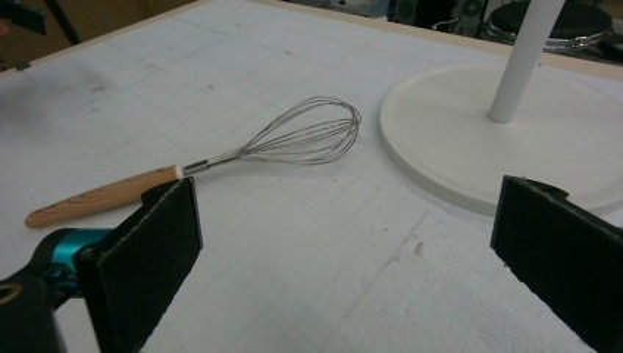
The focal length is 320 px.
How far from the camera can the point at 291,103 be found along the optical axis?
342 millimetres

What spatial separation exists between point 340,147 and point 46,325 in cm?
24.7

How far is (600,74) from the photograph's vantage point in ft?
1.10

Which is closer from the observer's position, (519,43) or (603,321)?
(603,321)

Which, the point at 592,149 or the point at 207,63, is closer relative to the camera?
the point at 592,149

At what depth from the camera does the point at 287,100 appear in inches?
13.68

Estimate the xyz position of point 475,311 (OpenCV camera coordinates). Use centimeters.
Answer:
(9.0, 7.4, 17.3)

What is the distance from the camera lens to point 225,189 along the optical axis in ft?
0.85

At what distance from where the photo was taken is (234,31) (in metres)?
0.51

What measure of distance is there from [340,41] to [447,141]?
0.25 metres

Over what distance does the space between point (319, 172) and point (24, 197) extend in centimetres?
25.8

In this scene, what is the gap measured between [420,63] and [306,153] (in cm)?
20.0

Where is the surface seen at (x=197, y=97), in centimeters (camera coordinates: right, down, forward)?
(-13.2, -9.1, 37.2)

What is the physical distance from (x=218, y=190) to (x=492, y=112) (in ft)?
0.79

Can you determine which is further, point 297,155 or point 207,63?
point 207,63

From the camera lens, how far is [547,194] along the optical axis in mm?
74

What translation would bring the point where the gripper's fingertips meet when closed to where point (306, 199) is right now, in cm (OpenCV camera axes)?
(-1.2, 1.1, 13.1)

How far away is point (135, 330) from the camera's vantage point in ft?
0.21

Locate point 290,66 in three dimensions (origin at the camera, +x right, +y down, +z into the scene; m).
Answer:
(-0.026, -0.138, 0.404)

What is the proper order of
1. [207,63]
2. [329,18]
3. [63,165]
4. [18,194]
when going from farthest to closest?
[329,18] → [207,63] → [63,165] → [18,194]

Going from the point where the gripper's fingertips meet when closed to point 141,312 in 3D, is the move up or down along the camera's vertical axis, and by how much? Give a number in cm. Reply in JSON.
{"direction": "down", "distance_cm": 2.2}

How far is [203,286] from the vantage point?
0.20 m

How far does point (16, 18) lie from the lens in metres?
0.35

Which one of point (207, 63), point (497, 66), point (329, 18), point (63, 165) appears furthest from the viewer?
point (329, 18)

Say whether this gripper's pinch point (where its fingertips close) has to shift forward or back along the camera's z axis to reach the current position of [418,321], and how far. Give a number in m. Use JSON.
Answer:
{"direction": "forward", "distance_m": 0.060}

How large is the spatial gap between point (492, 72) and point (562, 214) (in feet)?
1.04

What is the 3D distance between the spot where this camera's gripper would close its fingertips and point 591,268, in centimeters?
6.9
